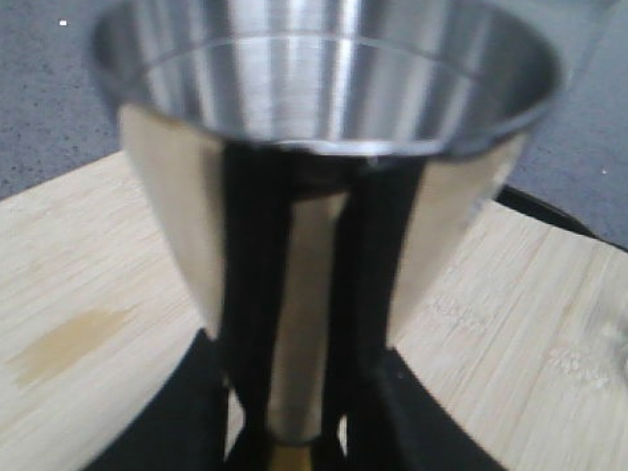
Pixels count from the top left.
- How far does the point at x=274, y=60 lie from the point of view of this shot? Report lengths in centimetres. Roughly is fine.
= 10
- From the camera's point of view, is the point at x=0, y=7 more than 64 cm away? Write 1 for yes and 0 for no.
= 0
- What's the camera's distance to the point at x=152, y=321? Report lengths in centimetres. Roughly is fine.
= 19
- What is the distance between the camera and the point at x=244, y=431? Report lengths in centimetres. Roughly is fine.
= 9
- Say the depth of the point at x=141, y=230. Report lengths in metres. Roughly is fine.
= 0.23
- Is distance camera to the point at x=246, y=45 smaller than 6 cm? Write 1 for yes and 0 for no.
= 0
